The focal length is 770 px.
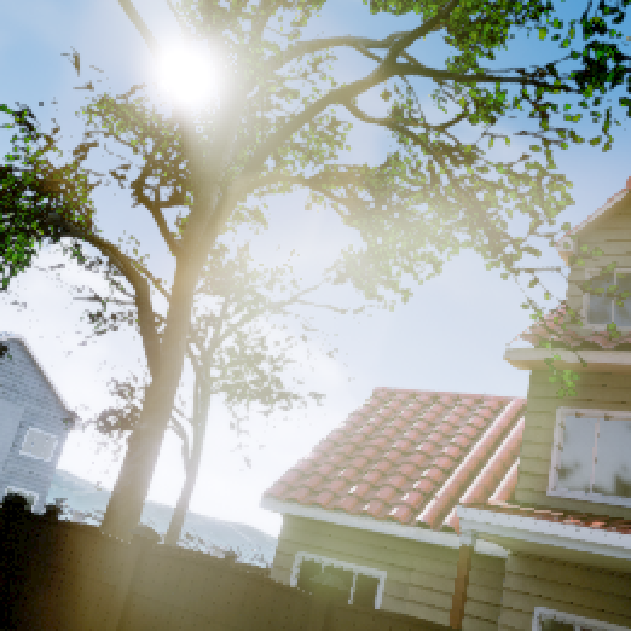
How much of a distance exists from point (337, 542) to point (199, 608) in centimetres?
634

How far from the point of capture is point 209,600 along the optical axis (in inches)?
352

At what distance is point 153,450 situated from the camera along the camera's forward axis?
48.3ft

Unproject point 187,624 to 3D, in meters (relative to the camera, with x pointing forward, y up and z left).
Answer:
(8.99, -3.46, 1.46)

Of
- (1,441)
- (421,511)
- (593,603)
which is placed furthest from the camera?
(1,441)

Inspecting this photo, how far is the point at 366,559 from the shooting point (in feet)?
47.7

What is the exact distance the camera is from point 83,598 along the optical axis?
10.0 metres

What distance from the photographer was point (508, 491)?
1389 cm

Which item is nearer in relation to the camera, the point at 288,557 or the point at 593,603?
the point at 593,603

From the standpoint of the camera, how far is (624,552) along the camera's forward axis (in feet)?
31.4

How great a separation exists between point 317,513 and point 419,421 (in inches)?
135

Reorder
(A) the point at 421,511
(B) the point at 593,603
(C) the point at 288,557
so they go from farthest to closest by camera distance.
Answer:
(C) the point at 288,557
(A) the point at 421,511
(B) the point at 593,603

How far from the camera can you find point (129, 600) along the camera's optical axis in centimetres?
958

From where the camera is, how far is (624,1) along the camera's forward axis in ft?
34.7

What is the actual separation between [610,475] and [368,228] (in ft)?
24.4

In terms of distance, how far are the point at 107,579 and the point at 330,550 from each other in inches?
236

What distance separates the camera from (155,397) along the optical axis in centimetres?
1496

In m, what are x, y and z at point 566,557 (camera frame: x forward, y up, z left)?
(11.08, -3.30, -3.46)

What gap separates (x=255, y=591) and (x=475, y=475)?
7.20 m

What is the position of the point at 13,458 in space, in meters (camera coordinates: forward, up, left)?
(39.18, -7.06, 15.26)

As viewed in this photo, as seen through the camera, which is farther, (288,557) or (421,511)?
(288,557)

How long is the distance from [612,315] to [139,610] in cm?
846
